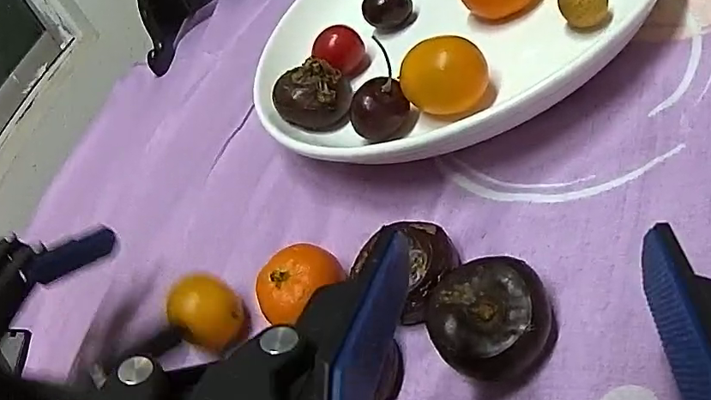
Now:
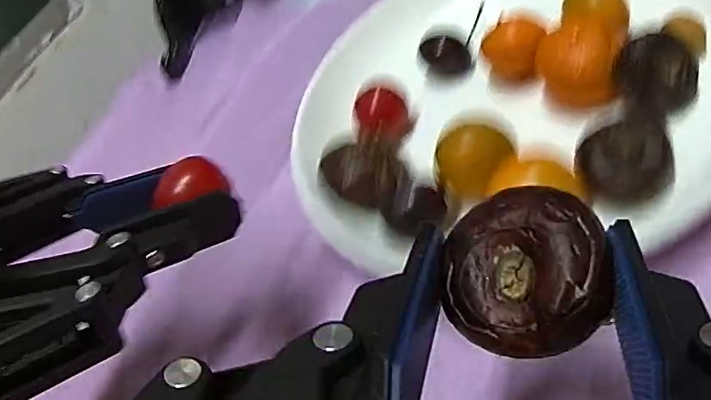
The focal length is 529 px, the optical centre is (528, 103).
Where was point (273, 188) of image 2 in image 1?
[244, 127]
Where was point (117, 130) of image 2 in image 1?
[111, 124]
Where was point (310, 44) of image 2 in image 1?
[278, 18]
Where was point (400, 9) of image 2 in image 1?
out of view
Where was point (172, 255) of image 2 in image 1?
moved
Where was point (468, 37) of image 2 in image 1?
out of view
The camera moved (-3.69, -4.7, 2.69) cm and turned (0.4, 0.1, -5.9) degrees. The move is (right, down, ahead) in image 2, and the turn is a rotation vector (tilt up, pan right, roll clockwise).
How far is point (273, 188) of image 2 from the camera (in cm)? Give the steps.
Match in image 1: (244, 127)
Lens distortion: too large to triangulate
Estimated depth ≈ 28.2 cm
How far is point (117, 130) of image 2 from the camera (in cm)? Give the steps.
Match in image 1: (111, 124)
Lens distortion: too large to triangulate
Estimated depth ≈ 40.5 cm
